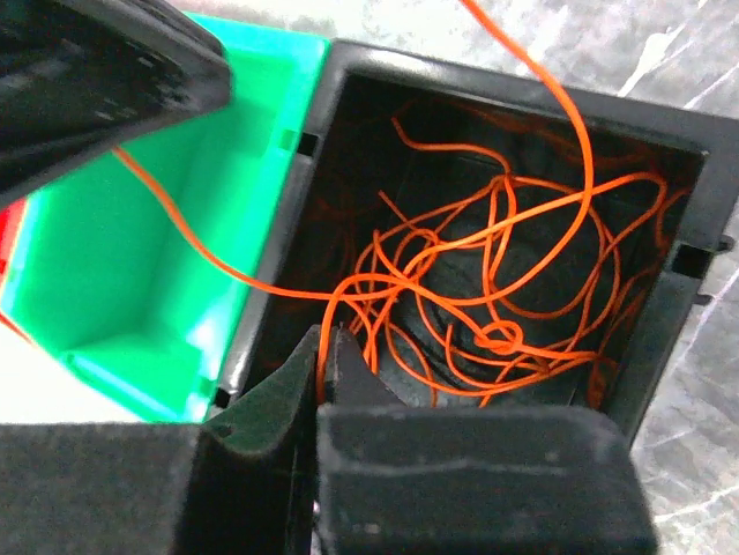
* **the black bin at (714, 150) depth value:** 4.8 inches.
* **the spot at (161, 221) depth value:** 10.5 inches.
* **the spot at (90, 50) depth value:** 3.6 inches.
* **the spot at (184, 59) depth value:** 4.1 inches.
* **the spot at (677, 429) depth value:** 7.5 inches.
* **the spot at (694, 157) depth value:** 4.9 inches.
